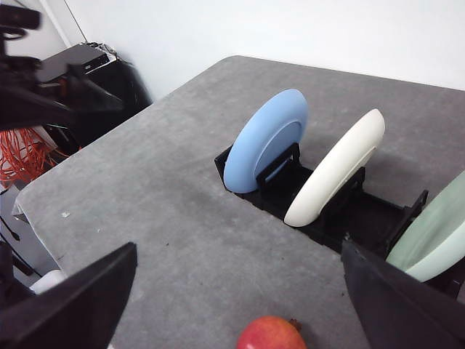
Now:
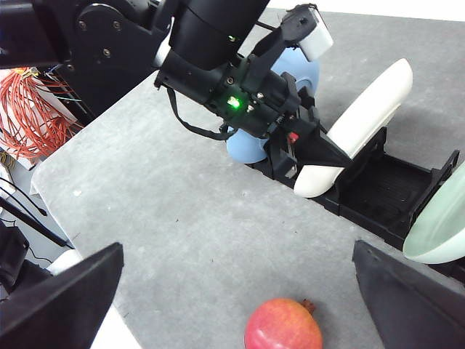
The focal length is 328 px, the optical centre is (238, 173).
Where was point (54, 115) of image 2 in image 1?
[35, 140]
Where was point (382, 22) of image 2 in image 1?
[360, 79]
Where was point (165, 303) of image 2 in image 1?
[153, 324]
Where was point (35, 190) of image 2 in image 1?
[19, 211]
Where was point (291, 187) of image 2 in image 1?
[279, 217]
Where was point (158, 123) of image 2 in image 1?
[151, 153]
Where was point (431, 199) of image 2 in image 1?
[404, 233]
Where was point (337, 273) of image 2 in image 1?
[320, 297]
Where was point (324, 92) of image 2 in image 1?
[309, 135]
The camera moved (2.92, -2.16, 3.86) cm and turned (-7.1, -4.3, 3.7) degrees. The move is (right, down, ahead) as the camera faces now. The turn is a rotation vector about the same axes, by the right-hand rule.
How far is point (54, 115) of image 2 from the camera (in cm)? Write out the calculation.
Same point in image 1: (35, 140)
Lens distortion: small
With the camera's turn undone = (35, 140) rotated by (7.1, 4.3, -3.7) degrees = (62, 113)
Disparity in x = 62 - 54 = 8 px, too small to triangulate
Estimated depth ~ 206.1 cm
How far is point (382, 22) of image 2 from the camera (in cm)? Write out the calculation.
Same point in image 1: (360, 79)
Lens distortion: small
With the camera's turn undone = (360, 79) rotated by (7.1, 4.3, -3.7) degrees = (387, 20)
Disparity in x = 387 - 382 = 5 px, too small to triangulate
Estimated depth ~ 72.1 cm
